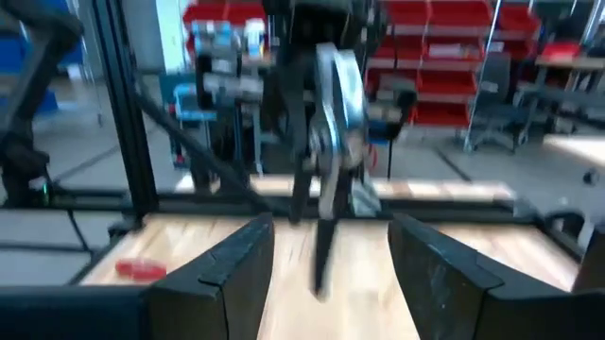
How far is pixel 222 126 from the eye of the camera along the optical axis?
2580mm

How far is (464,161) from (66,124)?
4.989 metres

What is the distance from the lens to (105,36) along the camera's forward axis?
45.8 centimetres

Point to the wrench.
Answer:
[337, 123]

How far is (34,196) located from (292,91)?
0.636 metres

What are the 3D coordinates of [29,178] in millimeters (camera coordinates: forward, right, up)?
(573, -520, -15)

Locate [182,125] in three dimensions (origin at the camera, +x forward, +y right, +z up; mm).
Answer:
(2517, -1002, 379)

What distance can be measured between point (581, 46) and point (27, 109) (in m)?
4.325

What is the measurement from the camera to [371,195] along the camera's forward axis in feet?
1.885

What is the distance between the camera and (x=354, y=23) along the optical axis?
0.771ft

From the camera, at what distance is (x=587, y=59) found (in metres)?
2.936

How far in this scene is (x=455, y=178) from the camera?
8.831 ft

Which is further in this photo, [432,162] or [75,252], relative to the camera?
[432,162]

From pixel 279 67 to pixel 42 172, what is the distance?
60.8 cm

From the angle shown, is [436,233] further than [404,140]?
No

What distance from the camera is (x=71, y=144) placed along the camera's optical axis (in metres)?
3.405

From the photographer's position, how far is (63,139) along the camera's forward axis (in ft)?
11.629

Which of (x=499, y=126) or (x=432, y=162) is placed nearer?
(x=432, y=162)
